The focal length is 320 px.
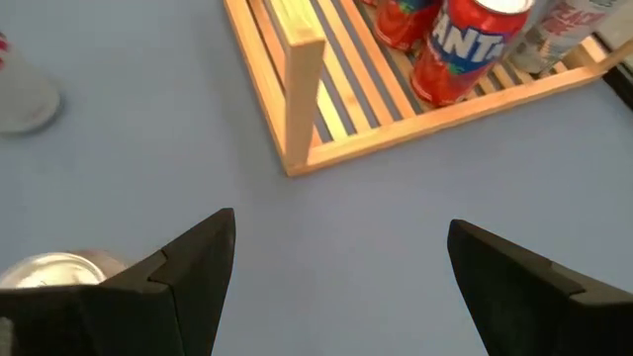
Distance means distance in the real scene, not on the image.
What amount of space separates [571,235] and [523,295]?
11.69 inches

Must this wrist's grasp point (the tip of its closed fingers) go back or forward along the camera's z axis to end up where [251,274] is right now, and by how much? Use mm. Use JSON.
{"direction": "forward", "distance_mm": 152}

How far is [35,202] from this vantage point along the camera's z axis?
0.874 feet

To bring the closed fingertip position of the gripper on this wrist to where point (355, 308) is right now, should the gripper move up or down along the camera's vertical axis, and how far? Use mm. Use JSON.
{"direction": "down", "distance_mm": 86}

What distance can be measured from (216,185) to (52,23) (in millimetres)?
264

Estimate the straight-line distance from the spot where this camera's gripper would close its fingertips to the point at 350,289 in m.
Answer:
0.171

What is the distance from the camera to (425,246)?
28.4cm

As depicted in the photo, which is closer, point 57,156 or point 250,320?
point 250,320

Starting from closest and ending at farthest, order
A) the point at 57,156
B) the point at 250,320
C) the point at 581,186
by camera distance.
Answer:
the point at 250,320 → the point at 57,156 → the point at 581,186

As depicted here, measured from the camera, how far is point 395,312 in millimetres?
259

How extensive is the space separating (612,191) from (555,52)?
157 millimetres

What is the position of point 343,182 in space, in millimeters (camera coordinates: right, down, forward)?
(22, 4, 301)

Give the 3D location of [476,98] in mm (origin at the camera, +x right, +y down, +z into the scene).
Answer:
(164, -85, 336)

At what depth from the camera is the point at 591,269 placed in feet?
0.951

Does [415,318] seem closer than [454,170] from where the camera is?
Yes

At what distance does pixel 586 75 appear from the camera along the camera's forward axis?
0.364 m

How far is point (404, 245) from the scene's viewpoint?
0.282m

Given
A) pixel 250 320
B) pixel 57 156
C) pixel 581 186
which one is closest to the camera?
pixel 250 320

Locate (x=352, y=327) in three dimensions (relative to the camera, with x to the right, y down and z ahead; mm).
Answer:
(26, 118, 252)

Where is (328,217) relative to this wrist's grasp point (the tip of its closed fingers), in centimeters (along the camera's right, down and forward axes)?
(-0.3, 1.6, 17.7)

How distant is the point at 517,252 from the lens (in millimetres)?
83

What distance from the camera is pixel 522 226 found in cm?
30.0

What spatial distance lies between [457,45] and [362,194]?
149mm

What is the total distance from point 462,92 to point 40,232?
39.5 centimetres

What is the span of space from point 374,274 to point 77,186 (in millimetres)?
267

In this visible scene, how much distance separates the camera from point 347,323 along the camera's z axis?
252mm

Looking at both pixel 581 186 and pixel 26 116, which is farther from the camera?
pixel 581 186
